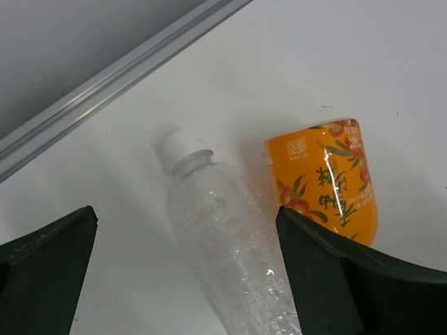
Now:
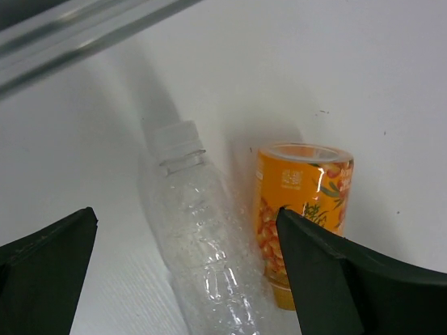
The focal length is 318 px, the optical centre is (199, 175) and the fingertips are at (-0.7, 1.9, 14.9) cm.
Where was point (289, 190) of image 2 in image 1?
[299, 160]
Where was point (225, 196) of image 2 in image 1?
[239, 186]
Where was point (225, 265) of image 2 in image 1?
[251, 249]
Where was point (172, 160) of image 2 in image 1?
[181, 163]
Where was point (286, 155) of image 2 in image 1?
[289, 132]
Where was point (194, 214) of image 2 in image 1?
[211, 208]
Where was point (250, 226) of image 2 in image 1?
[270, 208]
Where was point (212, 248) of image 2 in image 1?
[235, 235]
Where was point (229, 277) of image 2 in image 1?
[259, 261]
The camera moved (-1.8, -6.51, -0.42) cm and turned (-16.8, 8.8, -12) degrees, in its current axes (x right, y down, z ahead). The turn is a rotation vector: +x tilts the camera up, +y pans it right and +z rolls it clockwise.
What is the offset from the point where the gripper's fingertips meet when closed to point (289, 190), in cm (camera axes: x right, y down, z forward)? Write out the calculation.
Same point in image 1: (299, 160)
Lens distortion: small
With the camera's turn undone = (299, 160) rotated by (16.8, -8.8, 12) degrees = (262, 82)
Shift in y = 82 - 190 = -108 px
Pixels from centre = 82 - 175 = -93 px
Depth = (focal length * move down - pixels from centre * move ahead) / shift = (318 * (-6.51) - (-93) * (-0.42)) / (-108) = (-2070.18 - 39.06) / (-108) = -2109.24 / (-108) = 19.5 cm
Right of the camera = (x - centre x) * depth / focal length = (289 - 199) * 19.5 / 318 = 5.5 cm
Down from the camera = (y - centre y) * depth / focal length = (190 - 175) * 19.5 / 318 = 0.9 cm
Offset = (right, down, depth) - fingertips = (5.5, 0.9, 19.5) - (-0.7, 1.9, 14.9) = (6.2, -1.0, 4.6) cm
Between the fingers? no
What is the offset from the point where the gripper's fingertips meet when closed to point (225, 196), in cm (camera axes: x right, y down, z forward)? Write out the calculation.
Same point in image 1: (239, 186)
Lens distortion: small
With the camera's turn undone = (239, 186) rotated by (16.8, -8.8, 12) degrees = (197, 95)
Shift in y = 95 - 196 = -101 px
Pixels from centre = 95 - 175 = -80 px
Depth = (focal length * move down - pixels from centre * move ahead) / shift = (318 * (-6.51) - (-80) * (-0.42)) / (-101) = (-2070.18 - 33.6) / (-101) = -2103.78 / (-101) = 20.8 cm
Right of the camera = (x - centre x) * depth / focal length = (225 - 199) * 20.8 / 318 = 1.7 cm
Down from the camera = (y - centre y) * depth / focal length = (196 - 175) * 20.8 / 318 = 1.4 cm
Offset = (right, down, depth) - fingertips = (1.7, 1.4, 20.8) - (-0.7, 1.9, 14.9) = (2.4, -0.5, 5.9) cm
Between the fingers? no
